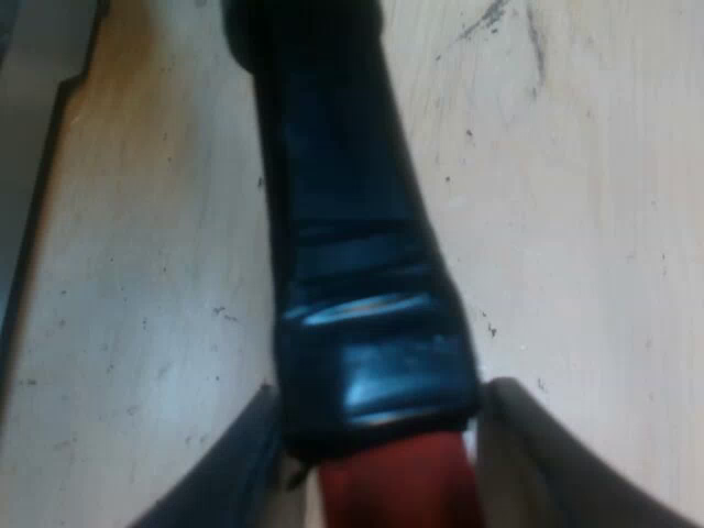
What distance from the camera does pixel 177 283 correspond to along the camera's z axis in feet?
0.82

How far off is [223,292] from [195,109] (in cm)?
7.6

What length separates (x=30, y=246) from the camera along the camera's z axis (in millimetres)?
251

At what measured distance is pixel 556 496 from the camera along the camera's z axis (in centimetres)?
8.0

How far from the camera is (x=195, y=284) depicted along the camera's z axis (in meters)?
0.25

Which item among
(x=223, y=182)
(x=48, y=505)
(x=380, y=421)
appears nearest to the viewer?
(x=380, y=421)

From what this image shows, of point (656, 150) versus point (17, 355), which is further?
point (656, 150)

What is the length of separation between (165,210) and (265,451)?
0.18 m

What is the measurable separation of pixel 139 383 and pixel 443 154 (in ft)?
0.47

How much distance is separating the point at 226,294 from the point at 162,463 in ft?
0.21

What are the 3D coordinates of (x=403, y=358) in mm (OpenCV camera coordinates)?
(6, 10, 87)

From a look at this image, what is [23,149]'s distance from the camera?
22.7 centimetres

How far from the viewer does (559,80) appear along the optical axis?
0.898 feet

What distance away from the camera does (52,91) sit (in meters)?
0.24

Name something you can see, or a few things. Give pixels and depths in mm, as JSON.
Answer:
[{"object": "pale wooden worktop", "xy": [143, 274], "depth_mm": 250}]

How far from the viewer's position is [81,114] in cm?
26.5

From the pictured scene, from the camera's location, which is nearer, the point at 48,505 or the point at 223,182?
the point at 48,505

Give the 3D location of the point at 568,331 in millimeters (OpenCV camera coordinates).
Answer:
(77, 19, 248)
